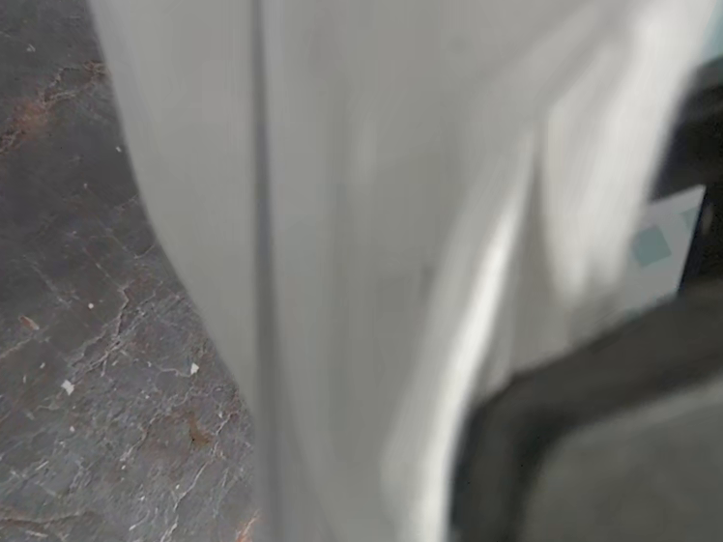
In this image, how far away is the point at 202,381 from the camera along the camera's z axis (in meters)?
0.26

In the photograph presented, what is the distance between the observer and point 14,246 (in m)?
0.23

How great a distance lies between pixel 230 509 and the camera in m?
0.25

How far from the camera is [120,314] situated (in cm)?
24.7

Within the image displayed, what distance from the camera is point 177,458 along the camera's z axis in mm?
238

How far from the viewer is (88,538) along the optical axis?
0.20 m

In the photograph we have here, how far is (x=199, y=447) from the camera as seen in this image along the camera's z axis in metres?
0.25

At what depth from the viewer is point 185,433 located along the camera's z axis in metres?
0.24

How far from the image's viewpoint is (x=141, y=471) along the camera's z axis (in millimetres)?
226

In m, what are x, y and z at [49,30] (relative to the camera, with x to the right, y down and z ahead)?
(-0.132, -0.093, 0.277)
